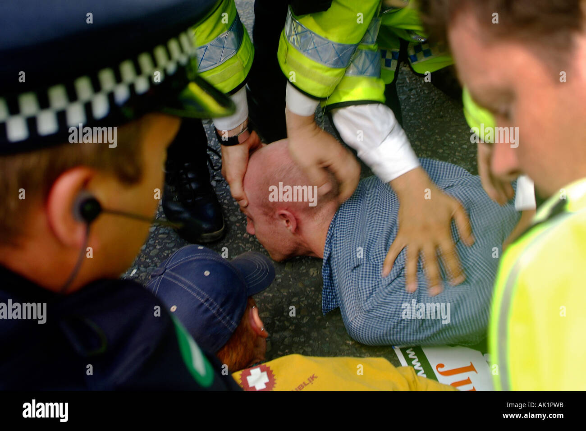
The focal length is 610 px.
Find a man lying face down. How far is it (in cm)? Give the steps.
Position in the image: (369, 245)
Edges: (245, 189), (488, 300)
Size in the image = √((488 − 245)² + (300 − 189)²) = 267 px
Actual size ≈ 58.4 cm
Distance from the camera = focal length × actual size ÷ size in the image = 610 × 58.4 ÷ 267 = 133.4 cm
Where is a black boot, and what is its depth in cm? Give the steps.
Position in the image: (191, 187)
Edges: (183, 121), (199, 242)
Size in the image = √((199 − 183)² + (242 − 121)²) = 122 px
Actual size ≈ 31.5 cm
Distance from the camera = focal length × actual size ÷ size in the image = 610 × 31.5 ÷ 122 = 157.5 cm
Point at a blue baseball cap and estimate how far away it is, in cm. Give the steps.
Position in the image: (210, 291)
Edges: (158, 298), (274, 278)
Size in the image = √((274 − 158)² + (298 − 278)²) = 118 px
Actual size ≈ 22.9 cm
Distance from the camera = focal length × actual size ÷ size in the image = 610 × 22.9 ÷ 118 = 118.4 cm
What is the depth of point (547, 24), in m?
0.811
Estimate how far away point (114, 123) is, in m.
0.739
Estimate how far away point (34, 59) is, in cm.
67.5
